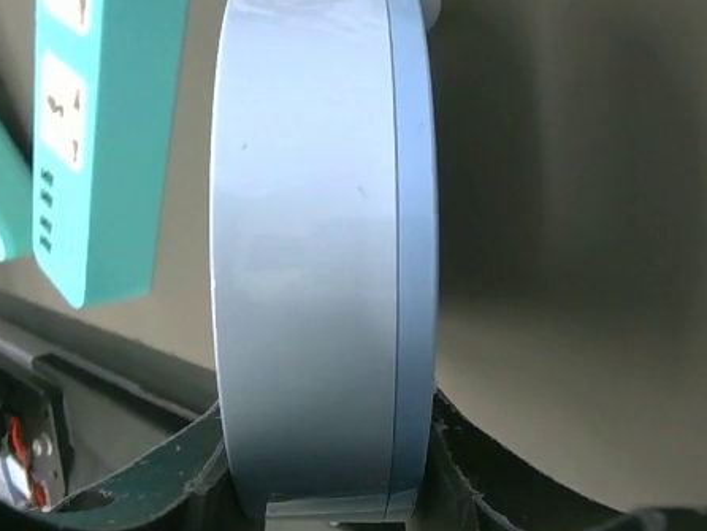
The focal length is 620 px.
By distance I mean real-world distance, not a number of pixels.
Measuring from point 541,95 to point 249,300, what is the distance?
0.086 metres

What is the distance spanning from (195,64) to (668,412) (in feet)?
0.595

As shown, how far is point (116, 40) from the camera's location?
20.6cm

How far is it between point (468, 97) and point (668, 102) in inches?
1.75

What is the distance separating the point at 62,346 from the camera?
0.371 meters

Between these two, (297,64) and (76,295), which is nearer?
(297,64)

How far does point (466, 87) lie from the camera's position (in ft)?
0.480

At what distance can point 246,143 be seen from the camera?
81 millimetres

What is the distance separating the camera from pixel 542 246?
5.52 inches

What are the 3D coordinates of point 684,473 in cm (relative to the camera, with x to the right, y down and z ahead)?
(6.9, 4.3, 12.6)

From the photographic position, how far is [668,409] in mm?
126

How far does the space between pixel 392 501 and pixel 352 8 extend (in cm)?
7.5

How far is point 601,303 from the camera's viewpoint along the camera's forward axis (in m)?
0.133

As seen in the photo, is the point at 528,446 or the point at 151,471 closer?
the point at 151,471

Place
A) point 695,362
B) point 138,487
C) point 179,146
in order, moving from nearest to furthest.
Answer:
1. point 138,487
2. point 695,362
3. point 179,146

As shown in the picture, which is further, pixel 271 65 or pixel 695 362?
pixel 695 362

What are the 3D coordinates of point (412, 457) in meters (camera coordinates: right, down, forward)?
(0.009, 0.028, 0.089)

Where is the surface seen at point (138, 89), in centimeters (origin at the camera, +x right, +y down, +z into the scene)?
(-7.6, -6.2, 22.1)

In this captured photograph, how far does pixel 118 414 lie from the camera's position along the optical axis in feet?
1.044

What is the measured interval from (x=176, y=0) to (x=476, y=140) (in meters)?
0.125

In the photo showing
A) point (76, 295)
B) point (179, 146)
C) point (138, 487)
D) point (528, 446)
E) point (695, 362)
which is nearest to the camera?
point (138, 487)

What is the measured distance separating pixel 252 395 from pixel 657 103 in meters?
0.093

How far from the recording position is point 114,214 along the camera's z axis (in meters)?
0.242
